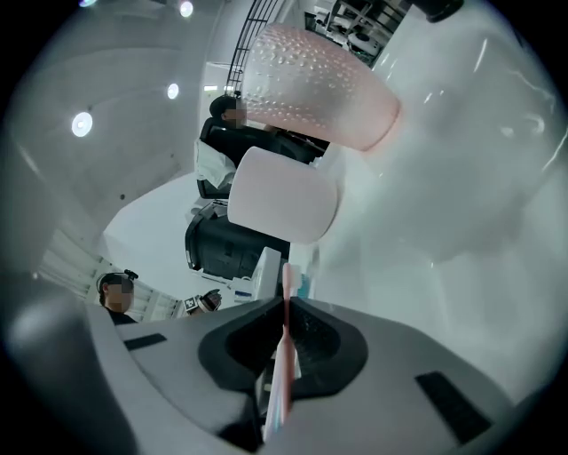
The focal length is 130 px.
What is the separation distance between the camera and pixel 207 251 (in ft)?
2.959

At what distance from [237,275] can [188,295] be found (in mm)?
475

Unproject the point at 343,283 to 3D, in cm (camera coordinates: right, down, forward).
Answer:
(3.9, 3.7, 8.7)

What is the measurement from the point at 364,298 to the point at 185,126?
6.561 m

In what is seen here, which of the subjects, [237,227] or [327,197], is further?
[237,227]

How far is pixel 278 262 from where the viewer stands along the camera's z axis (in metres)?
0.397

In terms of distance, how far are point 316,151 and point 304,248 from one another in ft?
2.331

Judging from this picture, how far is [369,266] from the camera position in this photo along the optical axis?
2.74 inches

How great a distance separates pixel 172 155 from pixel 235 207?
22.525 ft

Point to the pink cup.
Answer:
[311, 84]

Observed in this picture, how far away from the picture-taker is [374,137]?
7.6 cm

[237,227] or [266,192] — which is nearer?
[266,192]

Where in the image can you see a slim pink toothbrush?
(284, 356)

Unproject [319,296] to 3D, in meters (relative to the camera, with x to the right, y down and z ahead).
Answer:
(0.029, 0.057, 0.109)

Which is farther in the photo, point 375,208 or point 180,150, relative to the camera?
point 180,150

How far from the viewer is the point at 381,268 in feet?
0.202

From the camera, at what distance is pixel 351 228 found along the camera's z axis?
9.4 centimetres

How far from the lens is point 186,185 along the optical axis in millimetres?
2517

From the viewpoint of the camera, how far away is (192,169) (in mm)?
5028
